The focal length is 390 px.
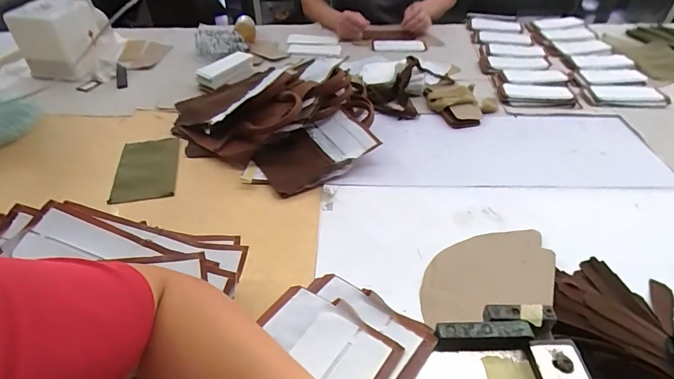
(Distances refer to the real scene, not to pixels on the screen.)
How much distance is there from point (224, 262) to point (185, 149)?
0.39 metres

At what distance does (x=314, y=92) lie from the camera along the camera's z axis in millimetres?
782

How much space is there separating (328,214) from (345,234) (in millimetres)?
45

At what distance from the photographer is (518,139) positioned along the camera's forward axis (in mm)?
816

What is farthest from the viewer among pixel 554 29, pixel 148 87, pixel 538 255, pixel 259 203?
pixel 554 29

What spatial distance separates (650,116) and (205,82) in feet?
3.38

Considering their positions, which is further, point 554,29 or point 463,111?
point 554,29

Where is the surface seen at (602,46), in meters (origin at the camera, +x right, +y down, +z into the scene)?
(0.731, -0.396, 1.071)

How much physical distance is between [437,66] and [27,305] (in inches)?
40.98

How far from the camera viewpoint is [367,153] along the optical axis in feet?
2.44

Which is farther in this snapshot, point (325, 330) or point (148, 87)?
point (148, 87)

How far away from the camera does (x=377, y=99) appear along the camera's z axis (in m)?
0.97

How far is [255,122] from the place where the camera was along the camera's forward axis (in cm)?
77.2

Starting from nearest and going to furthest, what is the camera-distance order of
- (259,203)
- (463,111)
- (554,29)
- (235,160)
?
(259,203)
(235,160)
(463,111)
(554,29)

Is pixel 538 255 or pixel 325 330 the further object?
pixel 538 255

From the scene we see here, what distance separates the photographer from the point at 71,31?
3.298ft

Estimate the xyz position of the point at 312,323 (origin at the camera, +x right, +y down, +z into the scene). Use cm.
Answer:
(-2.2, 12.2, 35.4)

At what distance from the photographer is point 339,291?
381 mm

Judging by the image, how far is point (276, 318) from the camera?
36.3 cm

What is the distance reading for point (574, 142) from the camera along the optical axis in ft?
2.62

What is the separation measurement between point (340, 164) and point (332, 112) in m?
0.16

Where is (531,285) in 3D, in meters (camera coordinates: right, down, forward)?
(0.258, 0.128, 0.517)

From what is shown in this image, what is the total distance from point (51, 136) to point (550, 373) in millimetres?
933
